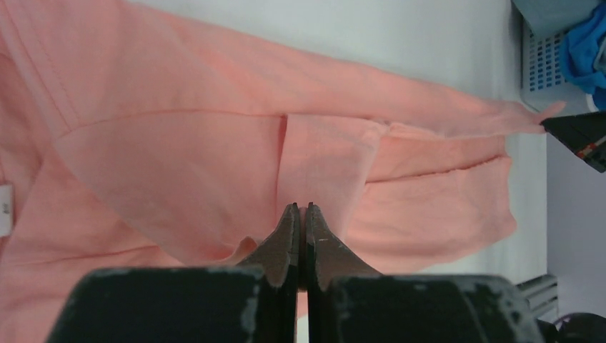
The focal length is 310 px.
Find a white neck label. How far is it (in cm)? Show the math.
Pixel: (3, 209)
Opposite edges: (6, 185), (6, 236)
Span in the image = 236 − 185 = 51 px
Physical span ≈ 2.6 cm
Depth = focal length × physical span / span in the image = 310 × 2.6 / 51 = 15.8 cm
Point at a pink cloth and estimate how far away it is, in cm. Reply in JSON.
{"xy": [215, 164], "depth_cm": 21.4}
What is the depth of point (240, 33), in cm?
23.0
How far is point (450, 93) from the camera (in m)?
0.398
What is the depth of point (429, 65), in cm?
39.4
